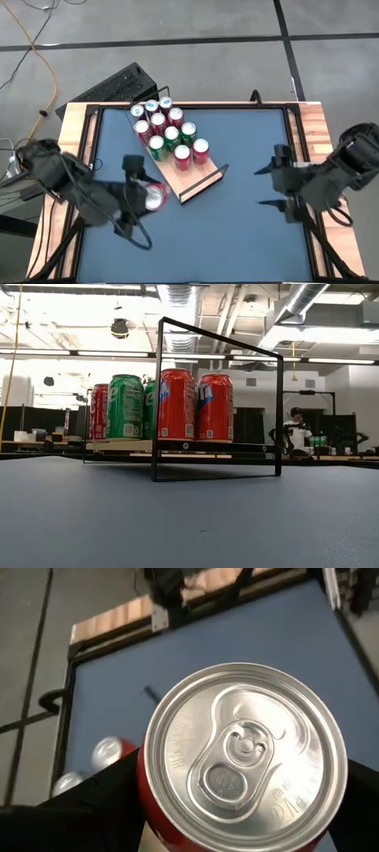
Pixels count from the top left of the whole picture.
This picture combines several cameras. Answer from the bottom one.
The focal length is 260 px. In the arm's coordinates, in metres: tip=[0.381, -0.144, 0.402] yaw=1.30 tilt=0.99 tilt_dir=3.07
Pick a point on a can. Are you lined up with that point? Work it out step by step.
Can: pixel (245, 757)
Going straight down, the gripper lands at: (231, 756)
Offset right in the image ≈ 0.010 m
Offset up in the image ≈ -0.017 m
Image right, in the arm's axes = (cos(yaw), sin(yaw)) = (cos(1.30), sin(1.30)) = (0.267, 0.964)
Image up, in the arm's axes = (-sin(yaw), cos(yaw)) = (-0.964, 0.267)
Move = offset right * image right + offset up * image up = 0.010 * (0.267, 0.964) + (-0.017) * (-0.964, 0.267) = (0.019, 0.005) m
New position = tip + move = (0.381, -0.144) + (0.019, 0.005) = (0.400, -0.139) m
Distance to move = sqrt(0.019^2 + 0.005^2) = 0.01965 m
Lined up (within 0.02 m)? 0.01965 < 0.02, so yes
